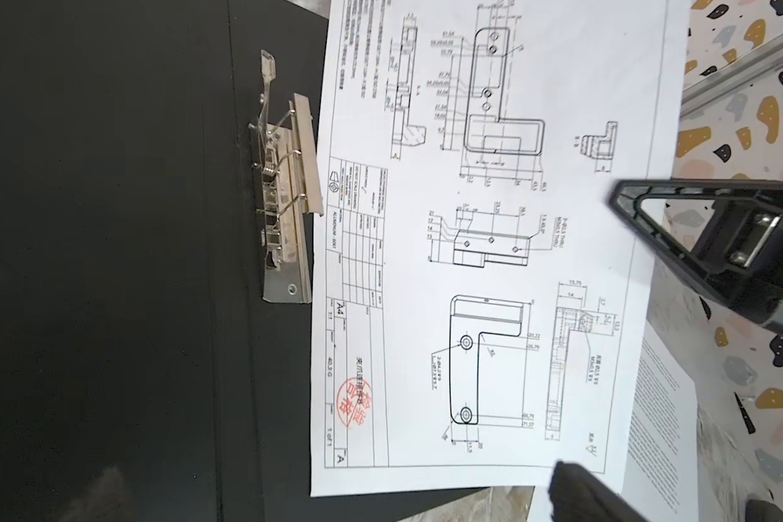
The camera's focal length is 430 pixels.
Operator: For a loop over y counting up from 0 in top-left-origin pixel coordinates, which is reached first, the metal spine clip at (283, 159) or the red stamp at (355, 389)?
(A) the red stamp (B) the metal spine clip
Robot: B
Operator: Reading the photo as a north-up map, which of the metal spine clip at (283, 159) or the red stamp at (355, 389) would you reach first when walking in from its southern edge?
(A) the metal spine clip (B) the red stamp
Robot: B
